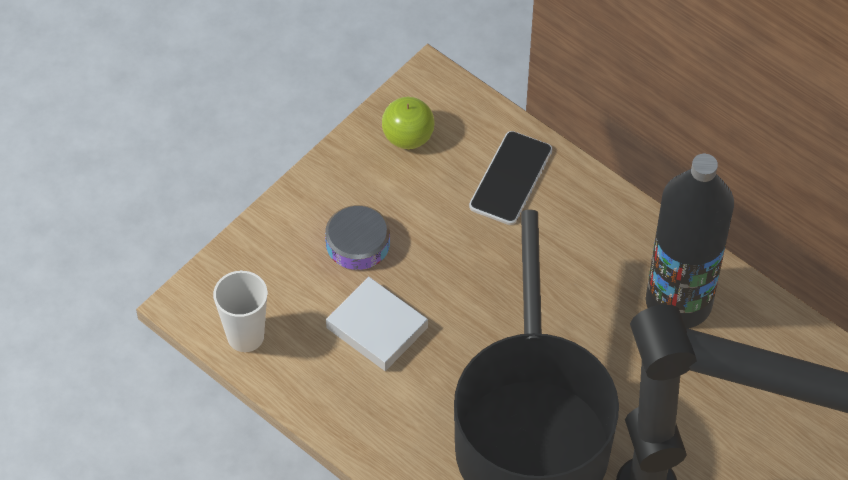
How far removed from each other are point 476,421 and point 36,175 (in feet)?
4.18

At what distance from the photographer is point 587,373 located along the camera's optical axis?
2.80 metres

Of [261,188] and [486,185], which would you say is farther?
[261,188]

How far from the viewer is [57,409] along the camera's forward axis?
3588 millimetres

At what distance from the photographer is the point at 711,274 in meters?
2.83

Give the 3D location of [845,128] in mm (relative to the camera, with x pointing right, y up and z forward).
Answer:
(577, 153, 3086)

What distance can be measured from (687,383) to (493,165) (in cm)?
41.1

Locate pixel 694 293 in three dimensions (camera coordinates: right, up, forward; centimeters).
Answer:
(34.2, -6.8, 284.8)

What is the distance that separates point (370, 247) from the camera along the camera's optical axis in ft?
9.66

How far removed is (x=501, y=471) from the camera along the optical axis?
268.3 cm

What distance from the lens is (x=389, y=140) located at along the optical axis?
10.010ft

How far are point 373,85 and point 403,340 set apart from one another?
1.13 m

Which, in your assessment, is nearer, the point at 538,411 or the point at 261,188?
the point at 538,411

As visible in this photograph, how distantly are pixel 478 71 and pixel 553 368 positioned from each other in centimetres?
121.1

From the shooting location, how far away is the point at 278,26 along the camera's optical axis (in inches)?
157.89

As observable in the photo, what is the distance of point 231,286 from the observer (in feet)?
9.37

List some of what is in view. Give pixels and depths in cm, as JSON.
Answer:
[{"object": "can", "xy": [357, 237], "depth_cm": 295.4}, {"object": "cup", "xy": [242, 309], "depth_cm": 290.0}]

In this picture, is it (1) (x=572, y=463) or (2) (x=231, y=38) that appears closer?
(1) (x=572, y=463)
